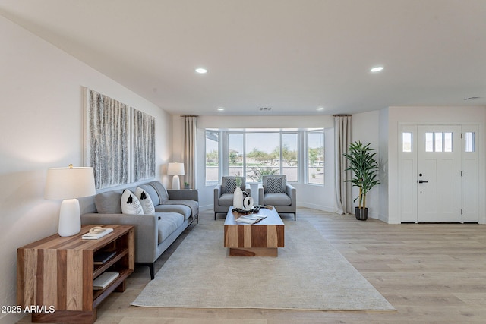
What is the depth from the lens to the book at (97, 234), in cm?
213.9
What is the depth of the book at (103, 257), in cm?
216.8
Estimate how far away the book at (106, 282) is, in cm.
213.5
